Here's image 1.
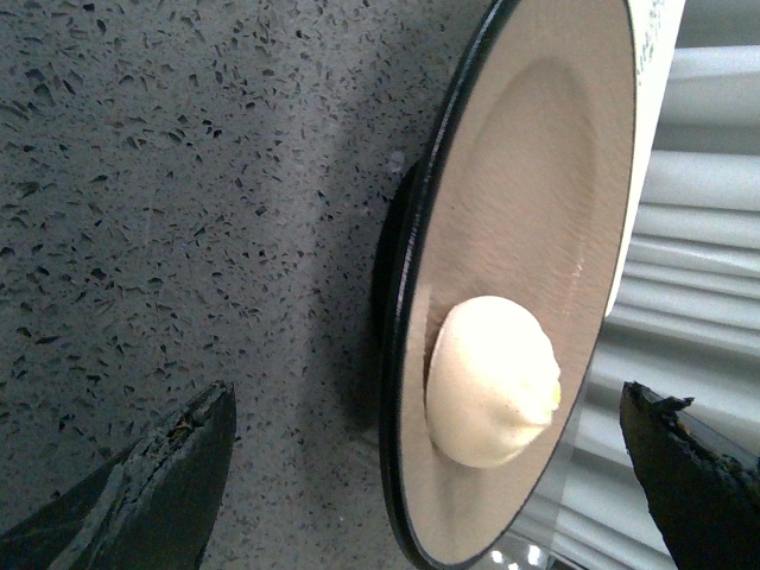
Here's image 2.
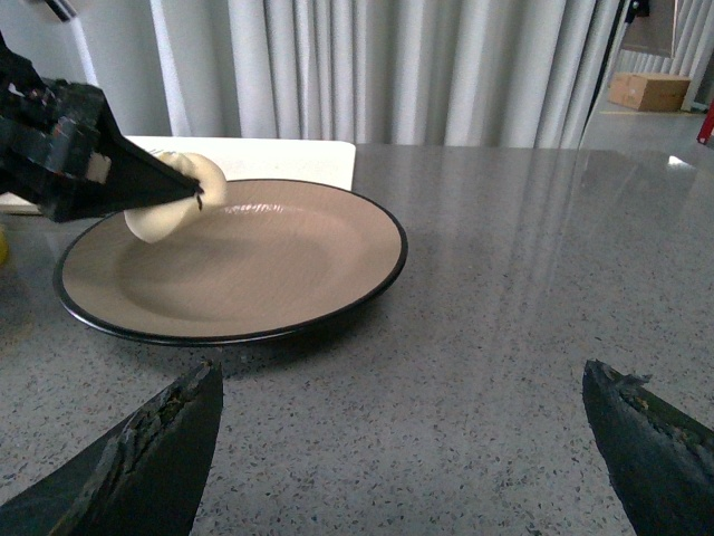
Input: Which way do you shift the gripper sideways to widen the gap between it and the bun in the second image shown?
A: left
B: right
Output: B
